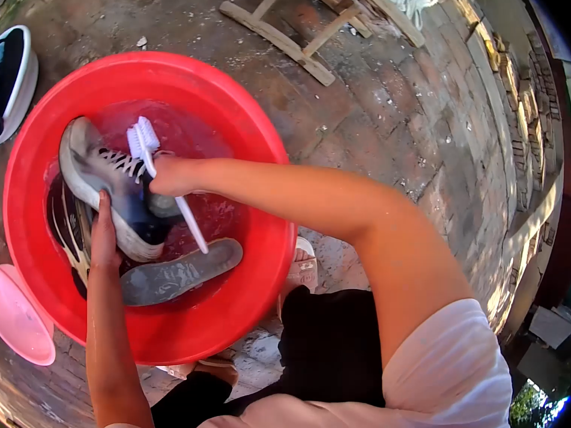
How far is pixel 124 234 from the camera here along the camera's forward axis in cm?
29.9

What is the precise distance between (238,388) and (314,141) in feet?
2.798

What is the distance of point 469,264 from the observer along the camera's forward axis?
42.28 inches

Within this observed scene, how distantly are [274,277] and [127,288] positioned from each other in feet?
1.006

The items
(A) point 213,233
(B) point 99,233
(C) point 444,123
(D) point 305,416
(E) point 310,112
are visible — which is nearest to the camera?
(D) point 305,416

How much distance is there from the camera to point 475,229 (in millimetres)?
982

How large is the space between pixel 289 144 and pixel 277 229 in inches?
9.32

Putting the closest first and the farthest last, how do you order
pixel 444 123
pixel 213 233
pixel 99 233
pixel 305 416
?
pixel 305 416 → pixel 99 233 → pixel 213 233 → pixel 444 123

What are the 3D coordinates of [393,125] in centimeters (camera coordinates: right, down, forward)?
(32.2, -26.1, 58.7)

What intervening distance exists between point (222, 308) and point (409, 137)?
696 mm

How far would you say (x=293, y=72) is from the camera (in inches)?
17.93

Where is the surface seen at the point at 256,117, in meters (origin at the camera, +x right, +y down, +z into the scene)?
(-0.036, -0.127, 0.282)

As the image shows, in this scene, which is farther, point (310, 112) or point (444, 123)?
point (444, 123)

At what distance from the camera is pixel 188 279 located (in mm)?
403

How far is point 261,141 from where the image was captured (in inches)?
11.73

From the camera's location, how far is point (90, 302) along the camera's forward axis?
238mm

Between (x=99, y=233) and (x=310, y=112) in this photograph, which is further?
(x=310, y=112)

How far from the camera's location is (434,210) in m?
0.733

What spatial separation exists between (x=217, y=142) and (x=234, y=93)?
0.370ft

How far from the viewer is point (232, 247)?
0.412 metres

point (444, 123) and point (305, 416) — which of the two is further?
point (444, 123)

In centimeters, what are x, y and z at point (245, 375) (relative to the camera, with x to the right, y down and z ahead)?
(-12.1, 54.5, 63.0)

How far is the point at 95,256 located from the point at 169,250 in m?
0.140
